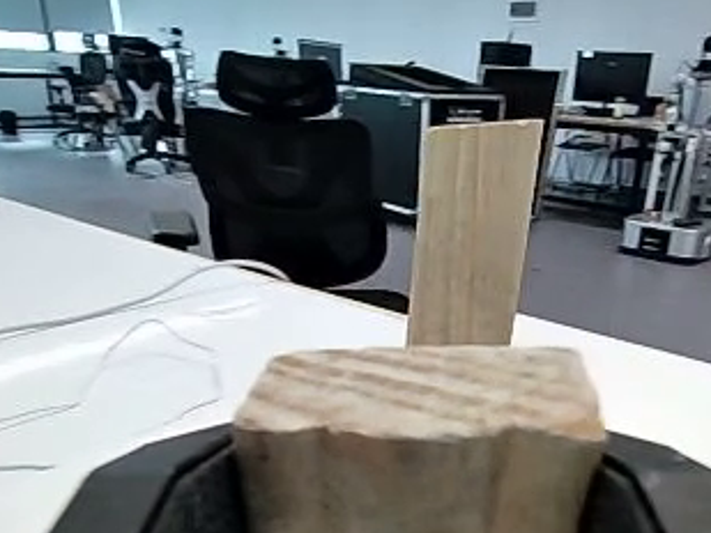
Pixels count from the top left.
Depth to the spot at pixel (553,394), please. Close to 8 cm.
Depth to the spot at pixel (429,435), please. Close to 7 cm.
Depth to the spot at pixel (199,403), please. Close to 56 cm.
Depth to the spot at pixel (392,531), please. Close to 8 cm.
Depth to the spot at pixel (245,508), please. Close to 8 cm.
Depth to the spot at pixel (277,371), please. Close to 9 cm.
